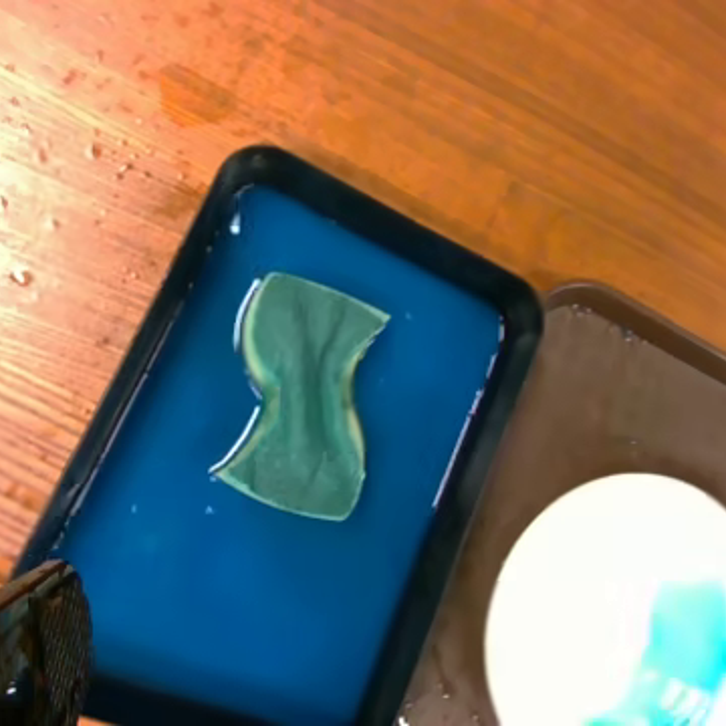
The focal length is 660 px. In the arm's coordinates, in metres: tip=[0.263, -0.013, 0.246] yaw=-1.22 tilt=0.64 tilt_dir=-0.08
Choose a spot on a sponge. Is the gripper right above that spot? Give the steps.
Sponge: pixel (309, 329)
Where the gripper would land: (269, 487)
Error right in the image ≈ 0.016 m
Error up in the image ≈ 0.077 m
Image right, in the arm's axes = (cos(yaw), sin(yaw)) = (cos(-1.22), sin(-1.22)) = (0.344, -0.939)
Image up, in the arm's axes = (-sin(yaw), cos(yaw)) = (0.939, 0.344)
Move = error right · image right + error up · image up = 0.016 · (0.344, -0.939) + 0.077 · (0.939, 0.344) = (0.078, 0.011) m
Target = tip + move = (0.263, -0.013) + (0.078, 0.011) = (0.341, -0.002) m
Length of the move = √(0.078² + 0.011²) = 0.079 m
Lined up (within 0.02 m)? 0.079 ≥ 0.02, so no
